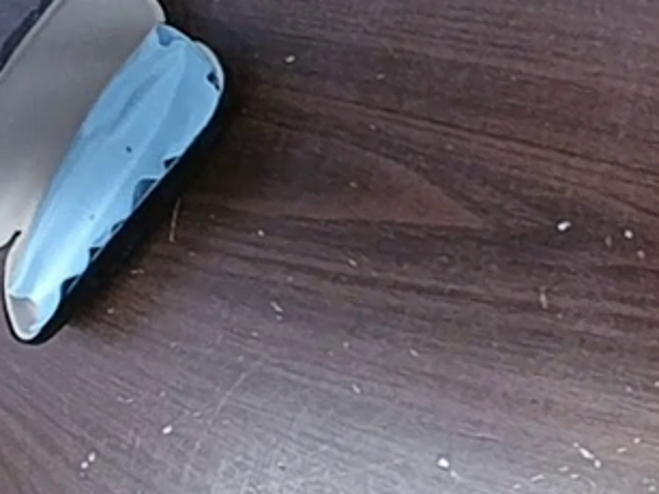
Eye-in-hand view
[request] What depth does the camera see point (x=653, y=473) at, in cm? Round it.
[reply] roughly 21 cm
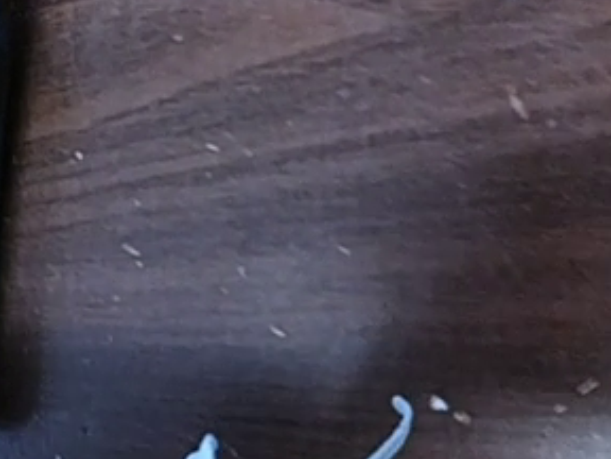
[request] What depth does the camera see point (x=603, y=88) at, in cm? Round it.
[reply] roughly 13 cm
